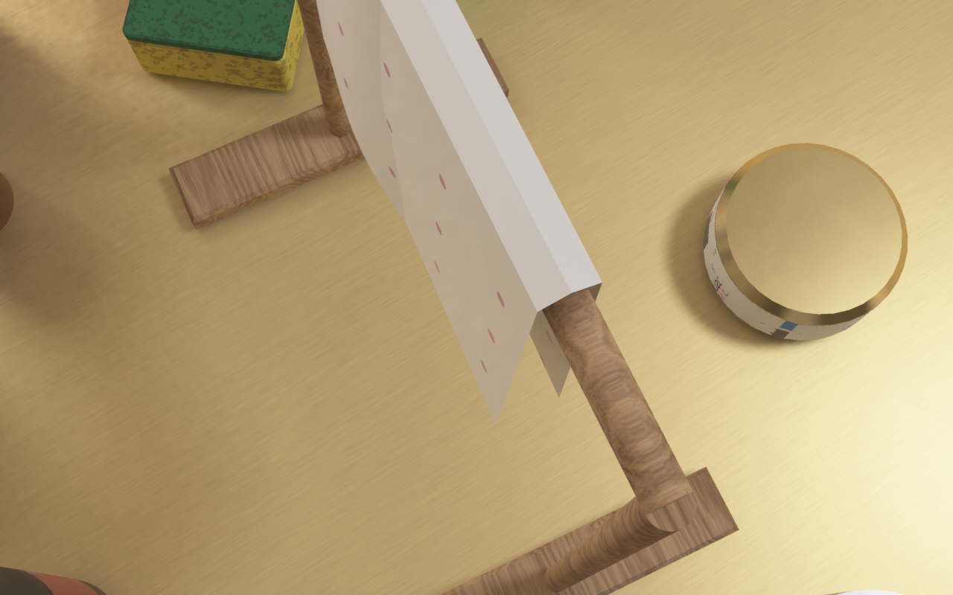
The real width of the can at (805, 242) is roughly 3.3 inches.
